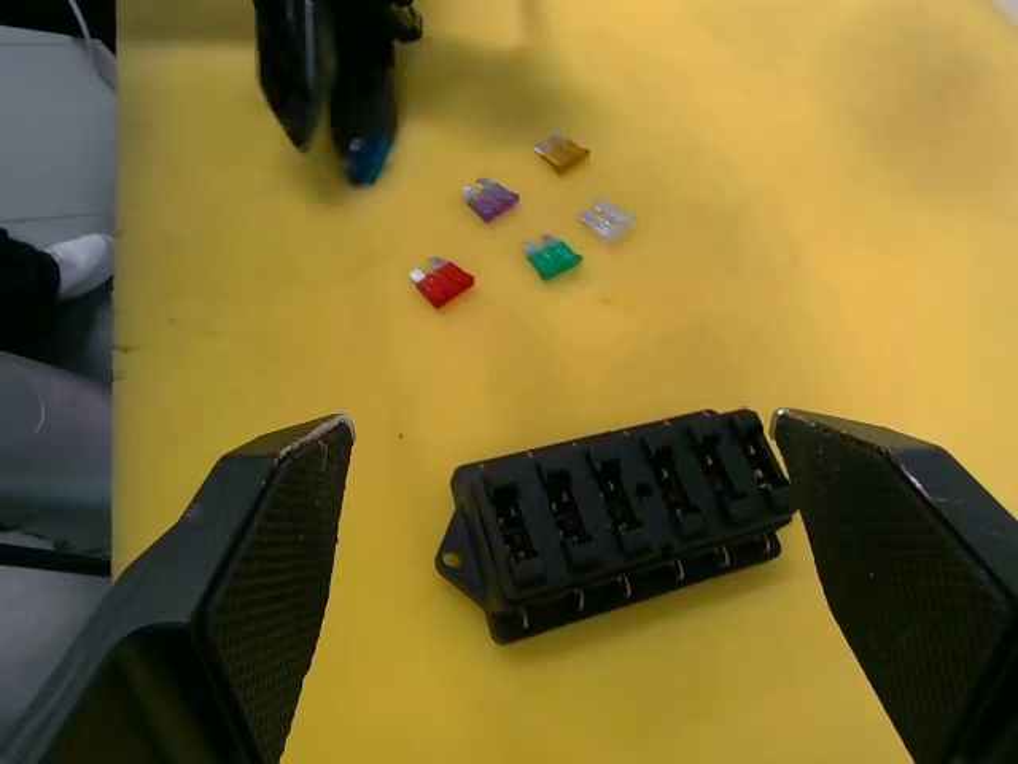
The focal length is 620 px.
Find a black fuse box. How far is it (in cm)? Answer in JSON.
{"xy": [570, 532], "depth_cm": 17.1}
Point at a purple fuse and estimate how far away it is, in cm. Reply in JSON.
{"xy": [489, 199], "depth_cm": 25.4}
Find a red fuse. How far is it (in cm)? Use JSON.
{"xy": [447, 279], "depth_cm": 22.9}
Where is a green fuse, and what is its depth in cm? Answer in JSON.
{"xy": [552, 258], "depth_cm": 24.3}
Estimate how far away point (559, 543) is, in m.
0.167
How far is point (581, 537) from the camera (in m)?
0.169
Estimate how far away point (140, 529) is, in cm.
17.2
